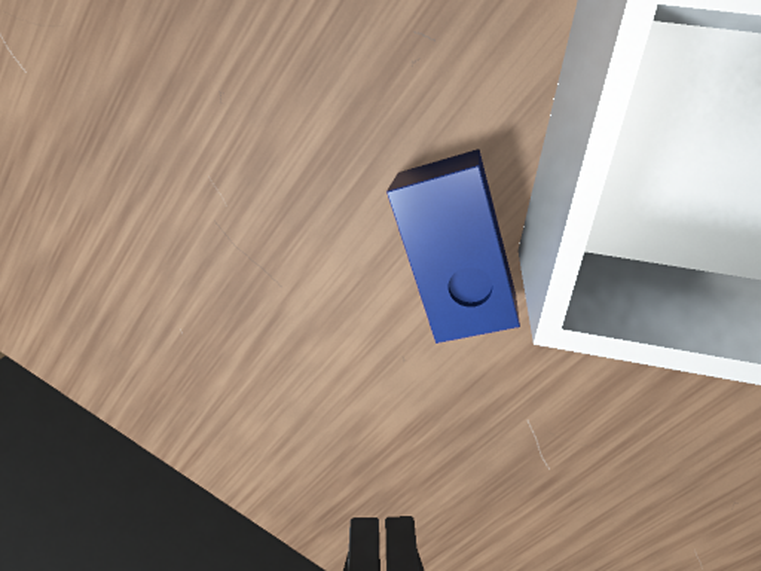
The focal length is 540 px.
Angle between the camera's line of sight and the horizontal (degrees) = 63
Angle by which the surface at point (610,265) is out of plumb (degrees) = 0
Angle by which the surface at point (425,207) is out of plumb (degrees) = 90
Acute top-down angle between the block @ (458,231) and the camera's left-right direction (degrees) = 72
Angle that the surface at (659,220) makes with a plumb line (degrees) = 90
